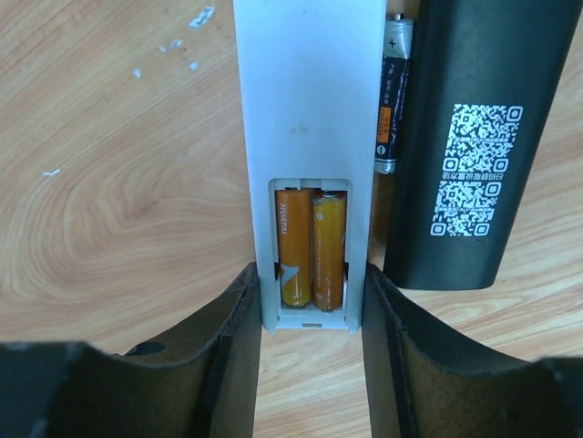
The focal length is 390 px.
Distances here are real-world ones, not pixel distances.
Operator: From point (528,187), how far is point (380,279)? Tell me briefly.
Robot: Best guess: 2.3 in.
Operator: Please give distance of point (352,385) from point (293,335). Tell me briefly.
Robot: Looks like 1.6 in.
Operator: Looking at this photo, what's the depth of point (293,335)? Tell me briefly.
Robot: Maybe 6.7 in.
